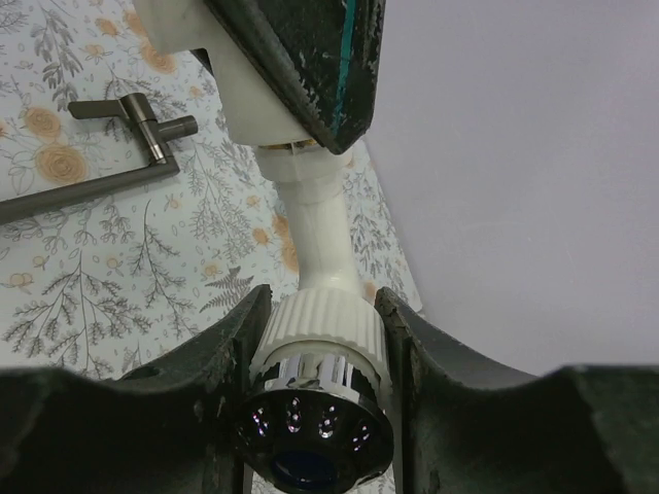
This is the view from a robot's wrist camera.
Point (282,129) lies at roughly 9.3cm from the camera.
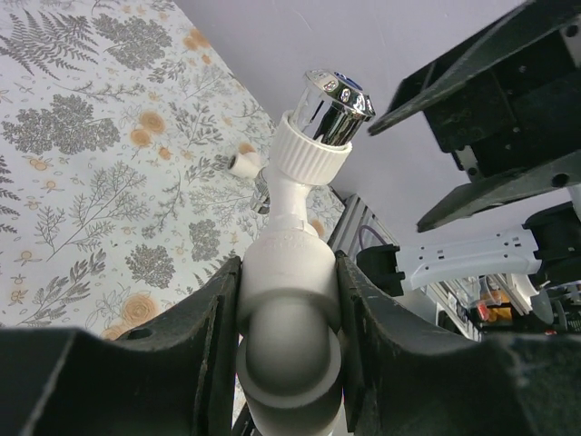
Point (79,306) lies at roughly 37.1cm from the camera.
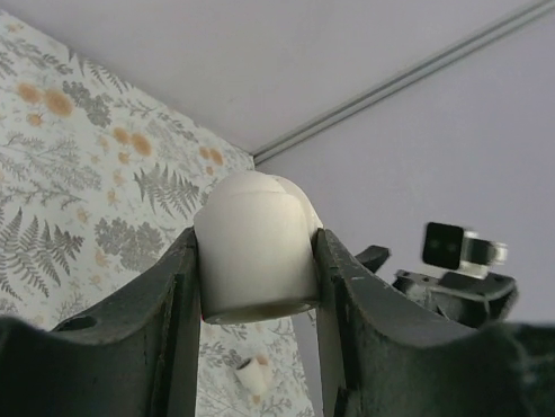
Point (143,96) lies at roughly 74.7cm from the camera.
